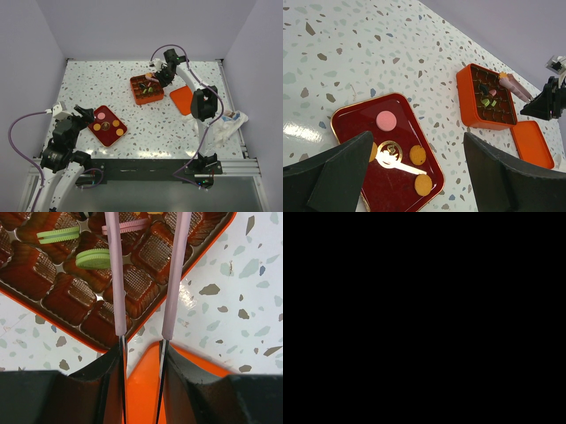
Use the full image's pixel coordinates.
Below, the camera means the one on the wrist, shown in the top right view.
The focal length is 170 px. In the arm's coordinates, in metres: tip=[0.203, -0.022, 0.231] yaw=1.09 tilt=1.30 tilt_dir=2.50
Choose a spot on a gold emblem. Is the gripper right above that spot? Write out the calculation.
Gold emblem: at (389, 152)
Going straight down, the gripper lands at: (363, 161)
Gap right in the picture ≈ 0.047 m
Gap up in the picture ≈ 0.020 m
Picture right, in the arm's axes = (cos(yaw), sin(yaw)) = (cos(1.09), sin(1.09)) = (0.462, 0.887)
Picture up, in the arm's axes = (-sin(yaw), cos(yaw)) = (-0.887, 0.462)
Move = gap right × picture right + gap up × picture up = 0.047 × (0.462, 0.887) + 0.020 × (-0.887, 0.462) = (0.004, 0.051) m
Target = tip + move = (0.203, -0.022) + (0.004, 0.051) = (0.207, 0.029) m
Length of the move = √(0.004² + 0.051²) = 0.051 m
Lined up (within 0.02 m)? 0.051 ≥ 0.02, so no
